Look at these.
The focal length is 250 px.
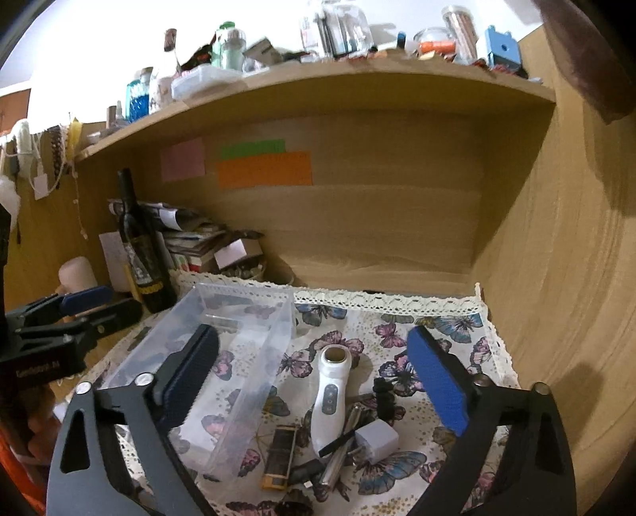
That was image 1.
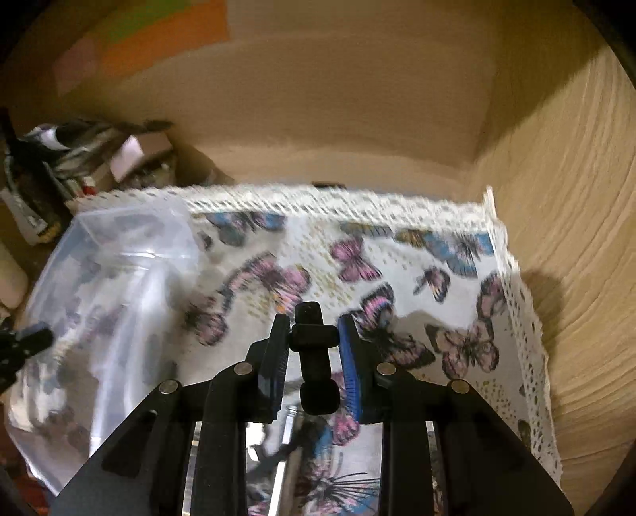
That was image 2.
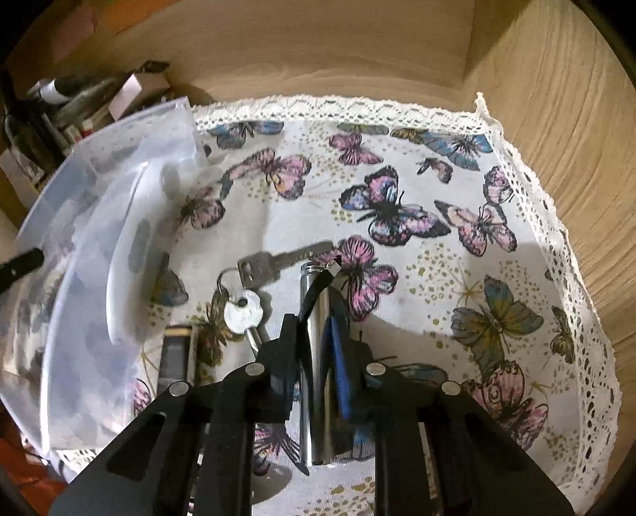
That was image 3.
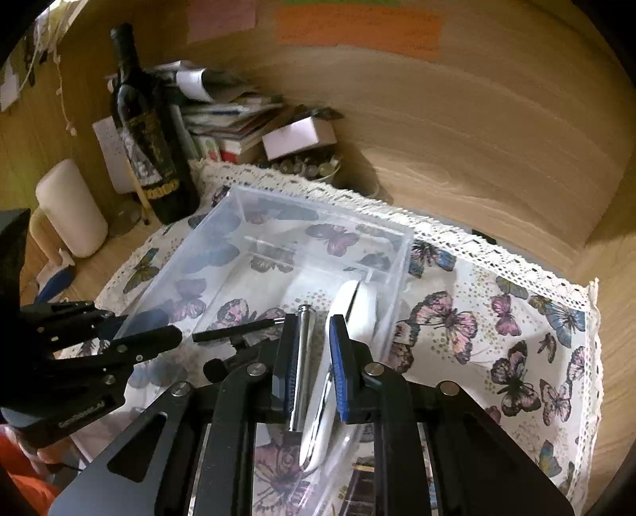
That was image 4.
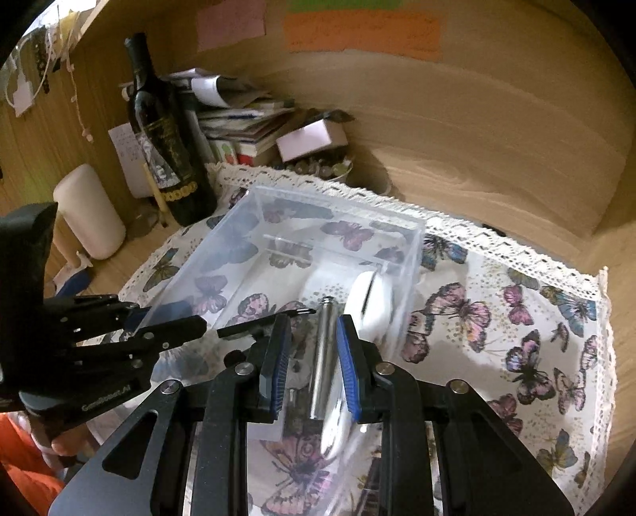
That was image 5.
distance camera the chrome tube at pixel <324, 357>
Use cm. 17.2 cm
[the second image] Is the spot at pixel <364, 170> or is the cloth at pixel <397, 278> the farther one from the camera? The spot at pixel <364, 170>
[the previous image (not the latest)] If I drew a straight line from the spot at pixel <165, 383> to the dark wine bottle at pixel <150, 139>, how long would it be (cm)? 25.3 cm
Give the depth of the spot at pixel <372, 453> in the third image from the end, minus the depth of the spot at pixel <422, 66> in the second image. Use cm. -9.5 cm
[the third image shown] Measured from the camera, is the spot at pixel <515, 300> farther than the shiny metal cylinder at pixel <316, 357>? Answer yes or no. Yes
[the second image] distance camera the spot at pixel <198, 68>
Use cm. 20.5 cm
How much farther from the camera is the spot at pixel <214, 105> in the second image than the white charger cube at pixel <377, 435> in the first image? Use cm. 7.4 cm
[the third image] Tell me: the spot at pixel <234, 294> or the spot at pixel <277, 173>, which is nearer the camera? The spot at pixel <234, 294>
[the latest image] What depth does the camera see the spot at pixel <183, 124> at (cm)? 23.6 cm
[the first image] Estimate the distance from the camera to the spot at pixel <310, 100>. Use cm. 25.8 cm
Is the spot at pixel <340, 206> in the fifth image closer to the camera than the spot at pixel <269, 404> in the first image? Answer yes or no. Yes
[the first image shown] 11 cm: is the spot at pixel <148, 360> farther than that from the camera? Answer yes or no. Yes
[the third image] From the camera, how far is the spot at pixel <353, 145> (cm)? 20.8 cm
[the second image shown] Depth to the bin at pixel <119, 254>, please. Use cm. 22.8 cm
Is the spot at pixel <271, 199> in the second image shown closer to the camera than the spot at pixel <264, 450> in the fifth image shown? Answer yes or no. No
